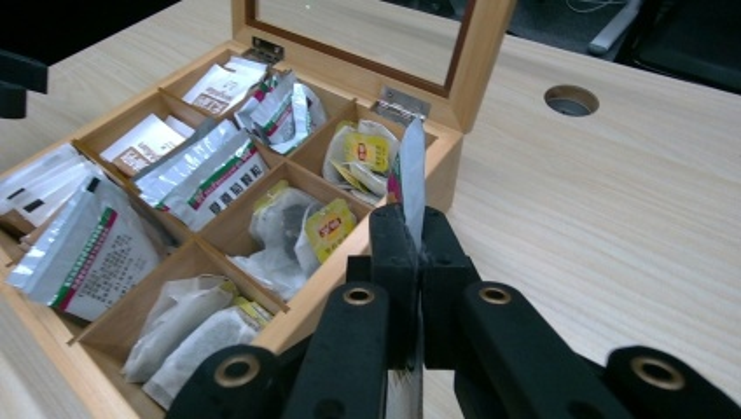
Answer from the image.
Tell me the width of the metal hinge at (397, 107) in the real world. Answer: roughly 2.0 cm
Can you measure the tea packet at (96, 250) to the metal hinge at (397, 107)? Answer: roughly 19.7 cm
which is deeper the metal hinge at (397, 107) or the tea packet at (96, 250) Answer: the metal hinge
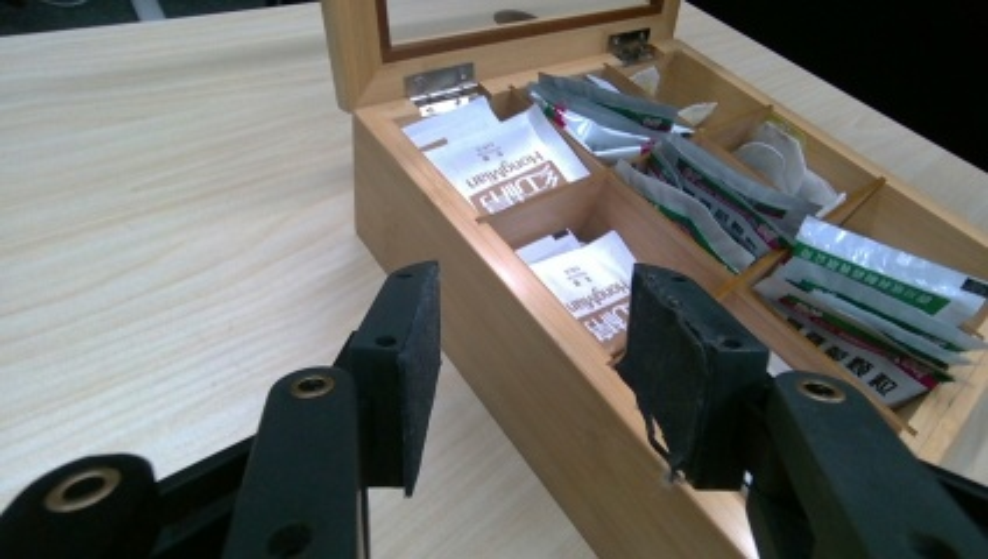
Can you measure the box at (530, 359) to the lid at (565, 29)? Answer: roughly 18.8 cm
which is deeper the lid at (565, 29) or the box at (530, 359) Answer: the lid
